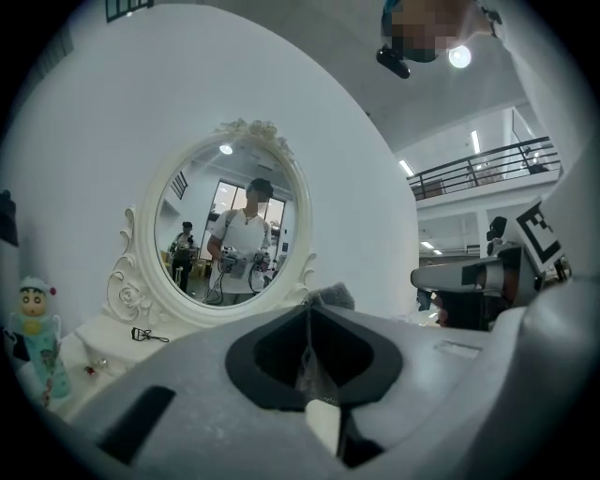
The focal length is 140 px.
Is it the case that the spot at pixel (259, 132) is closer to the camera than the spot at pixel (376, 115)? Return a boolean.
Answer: True
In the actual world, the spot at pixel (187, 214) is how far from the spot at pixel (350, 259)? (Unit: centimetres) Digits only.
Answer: 65.3
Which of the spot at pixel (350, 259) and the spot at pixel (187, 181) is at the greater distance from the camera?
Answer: spot at pixel (350, 259)
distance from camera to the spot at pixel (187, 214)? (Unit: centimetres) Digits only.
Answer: 34.8
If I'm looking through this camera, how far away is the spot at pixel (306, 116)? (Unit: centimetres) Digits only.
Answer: 57.8
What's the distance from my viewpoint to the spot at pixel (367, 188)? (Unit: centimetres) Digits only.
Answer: 79.2
